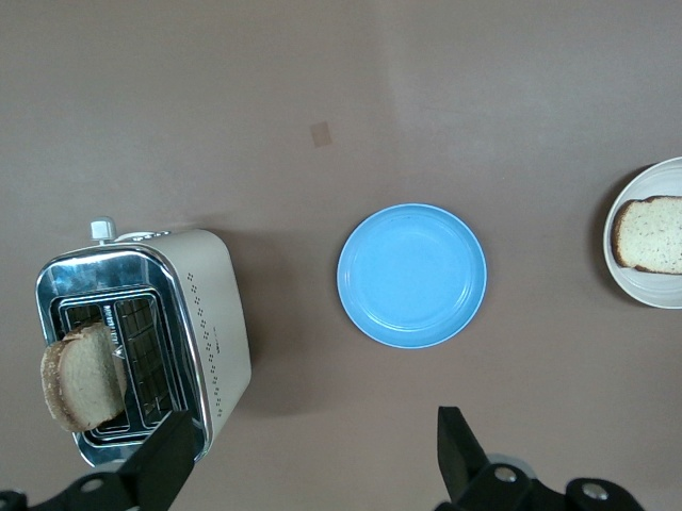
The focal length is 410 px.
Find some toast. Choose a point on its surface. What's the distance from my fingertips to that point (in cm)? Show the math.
Where the fingertips would meet: pixel (318, 415), depth ≈ 16.4 cm
Toast: pixel (80, 375), depth ≈ 39.7 cm
Ahead = object depth - fingertip depth = 39.7 - 16.4 = 23.3 cm
Right of the fingertips ≈ -24.6 cm
Down from the fingertips ≈ 5.0 cm
Total distance = √(ahead² + right² + down²) = √(23.3² + (-24.6)² + 5.0²) = 34.2 cm
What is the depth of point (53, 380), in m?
0.376
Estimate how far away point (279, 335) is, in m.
0.600
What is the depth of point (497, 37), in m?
0.521
